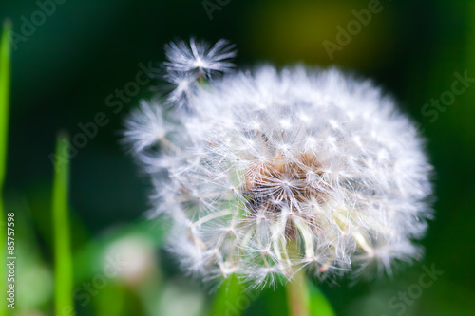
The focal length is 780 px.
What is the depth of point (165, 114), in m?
0.12
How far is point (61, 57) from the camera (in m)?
0.15
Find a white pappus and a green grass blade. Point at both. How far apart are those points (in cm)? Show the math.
White pappus: pixel (282, 171), depth ~ 10.6 cm
Green grass blade: pixel (62, 232), depth ~ 11.8 cm
Offset in the image plane ~ 3.4 cm
Depth offset = 11.8 - 10.6 = 1.2 cm
Total distance = sqrt(offset in the image plane**2 + depth offset**2) = sqrt(3.4**2 + 1.2**2) = 3.6 cm
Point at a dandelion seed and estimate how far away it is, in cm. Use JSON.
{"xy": [199, 57], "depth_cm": 11.6}
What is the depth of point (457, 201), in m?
0.15
